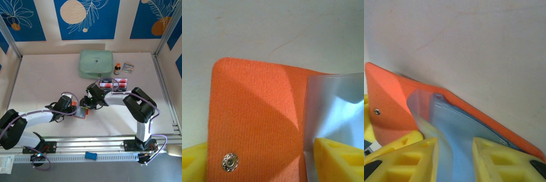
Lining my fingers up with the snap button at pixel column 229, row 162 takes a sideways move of 1.9 cm left.
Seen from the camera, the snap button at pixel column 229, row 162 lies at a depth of 7.0 cm.
